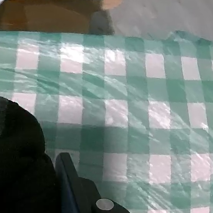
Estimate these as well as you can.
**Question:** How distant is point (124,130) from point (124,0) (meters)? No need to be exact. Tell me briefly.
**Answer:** Best guess: 0.80m.

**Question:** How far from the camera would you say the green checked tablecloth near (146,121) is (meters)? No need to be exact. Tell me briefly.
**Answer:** 0.31m, roughly.

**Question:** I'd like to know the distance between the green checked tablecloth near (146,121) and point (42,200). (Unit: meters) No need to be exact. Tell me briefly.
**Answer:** About 0.23m.

